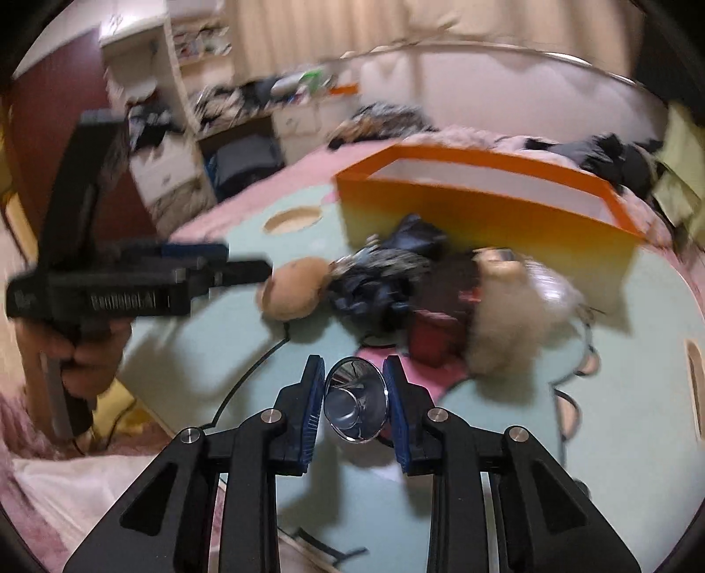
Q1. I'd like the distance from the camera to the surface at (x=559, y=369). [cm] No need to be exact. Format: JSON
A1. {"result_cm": 11}

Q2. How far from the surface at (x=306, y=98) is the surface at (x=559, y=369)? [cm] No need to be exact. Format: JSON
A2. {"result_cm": 157}

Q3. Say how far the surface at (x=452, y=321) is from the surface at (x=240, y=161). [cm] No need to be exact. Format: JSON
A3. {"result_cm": 179}

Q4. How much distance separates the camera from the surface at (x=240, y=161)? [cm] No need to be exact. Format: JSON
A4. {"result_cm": 149}

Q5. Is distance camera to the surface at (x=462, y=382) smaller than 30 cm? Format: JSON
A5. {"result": true}

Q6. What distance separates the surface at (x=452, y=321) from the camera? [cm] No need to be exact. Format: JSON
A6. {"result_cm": 12}

